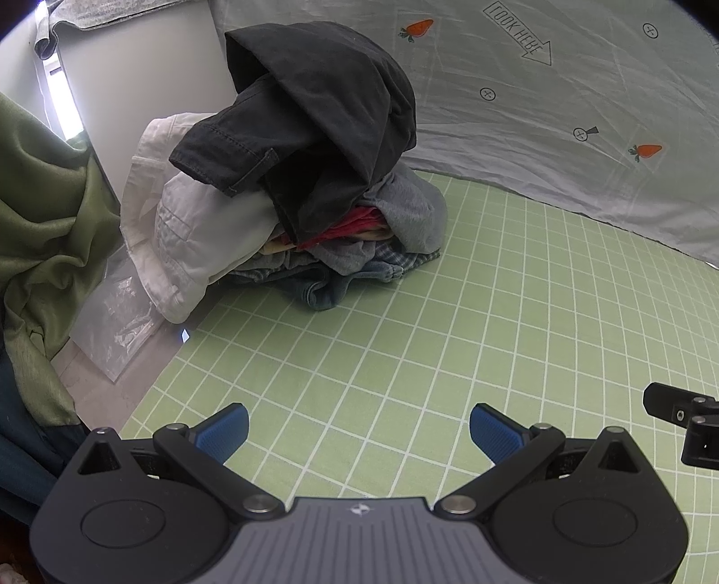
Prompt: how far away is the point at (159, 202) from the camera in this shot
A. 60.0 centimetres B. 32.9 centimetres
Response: B.

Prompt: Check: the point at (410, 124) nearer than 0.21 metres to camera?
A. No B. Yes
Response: A.

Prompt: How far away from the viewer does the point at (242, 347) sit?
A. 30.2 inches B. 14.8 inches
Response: B.

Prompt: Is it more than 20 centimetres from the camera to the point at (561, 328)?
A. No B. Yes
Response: B.

